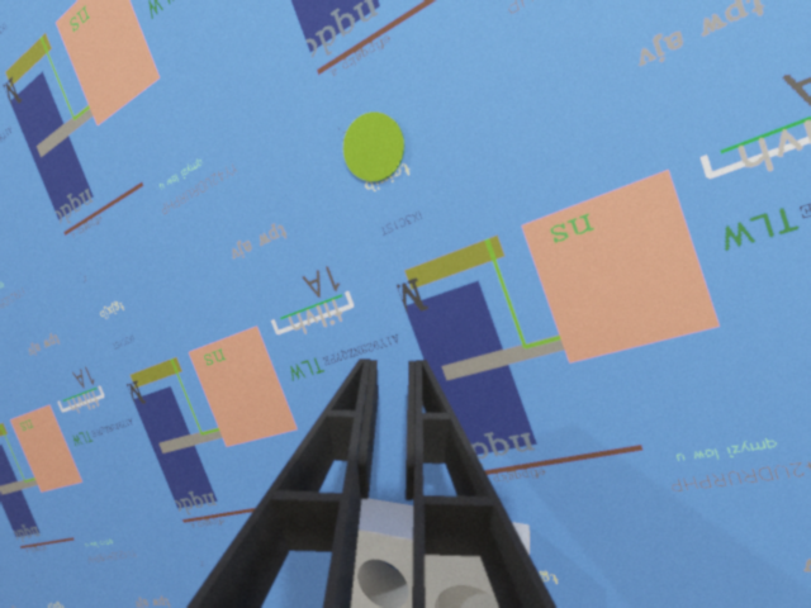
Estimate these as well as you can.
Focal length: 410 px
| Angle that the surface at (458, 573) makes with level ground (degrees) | 0 deg |
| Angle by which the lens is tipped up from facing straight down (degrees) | 22 deg |
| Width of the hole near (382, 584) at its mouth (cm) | 2.2 cm |
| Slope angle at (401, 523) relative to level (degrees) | 90 deg |
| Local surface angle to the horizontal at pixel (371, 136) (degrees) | 0 deg |
